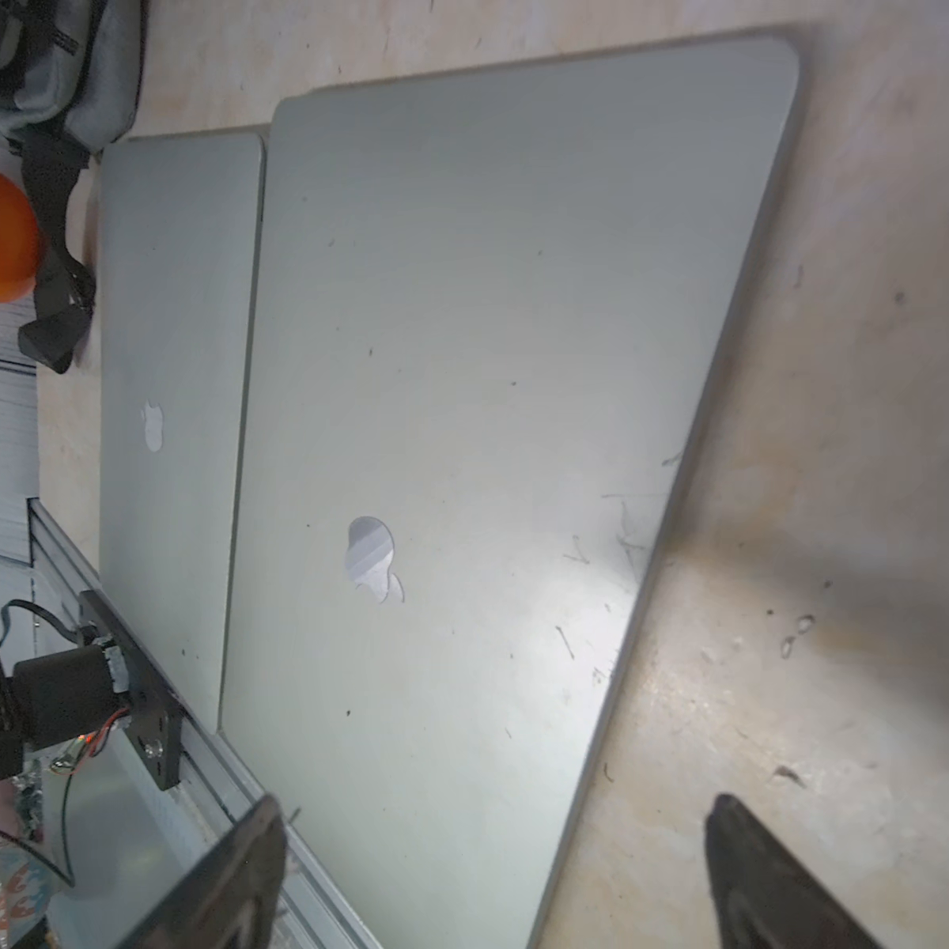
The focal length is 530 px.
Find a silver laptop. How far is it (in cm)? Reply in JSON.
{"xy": [177, 186], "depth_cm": 28.9}
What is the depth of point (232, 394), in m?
0.27
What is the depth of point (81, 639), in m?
0.45
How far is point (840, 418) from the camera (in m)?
0.12
